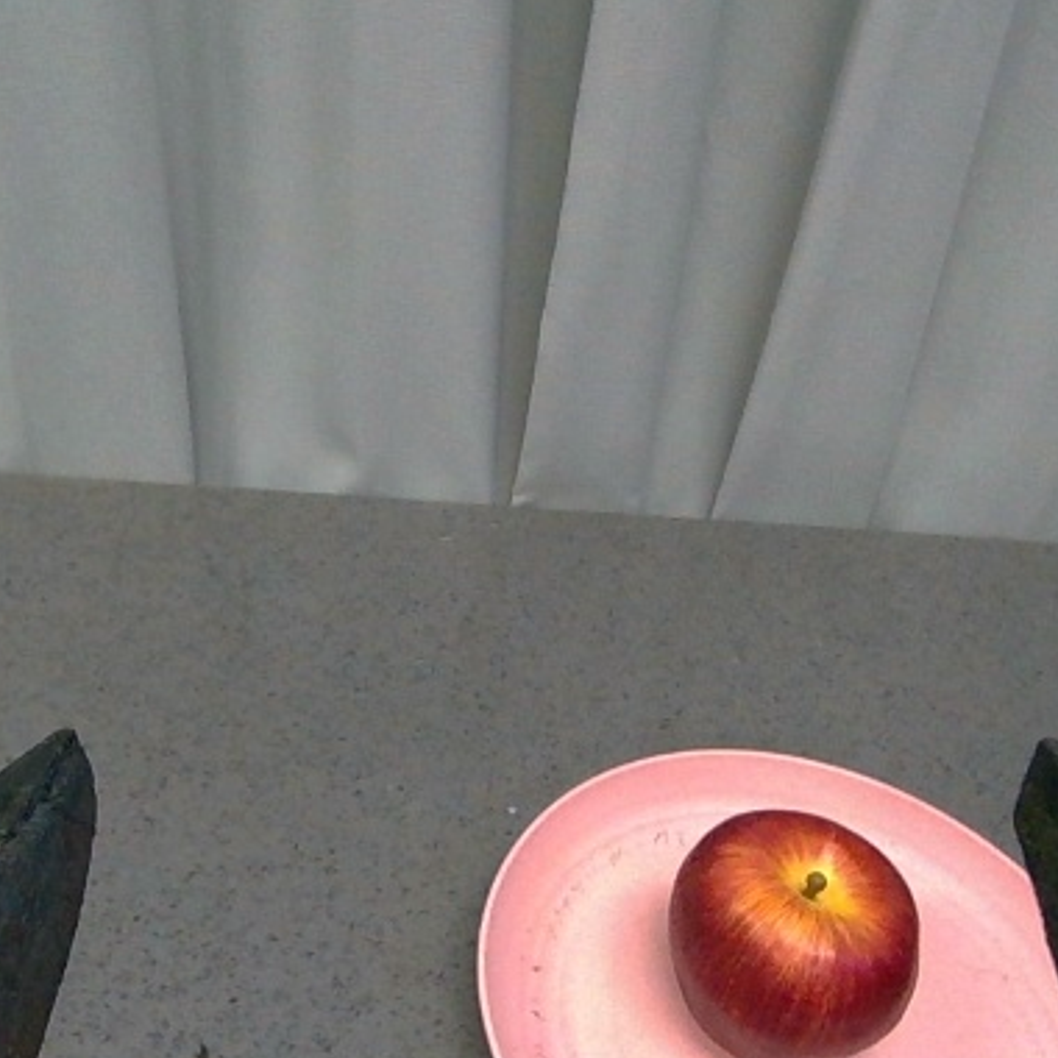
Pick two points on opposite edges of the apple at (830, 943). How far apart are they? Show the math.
Real size ≈ 7.6 cm
Edges: (672, 943), (917, 943)
Size in the image = 917 - 672 = 245 px
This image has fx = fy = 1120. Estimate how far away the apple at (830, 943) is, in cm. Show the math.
Distance = focal length * real size / size in the image = 1120 * 7.6 / 245 = 34.7 cm
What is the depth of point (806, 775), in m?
0.472
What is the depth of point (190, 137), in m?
0.596
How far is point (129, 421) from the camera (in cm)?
67.9
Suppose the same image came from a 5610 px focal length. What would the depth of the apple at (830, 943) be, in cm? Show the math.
Distance = focal length * real size / size in the image = 5610 * 7.6 / 245 = 174.0 cm
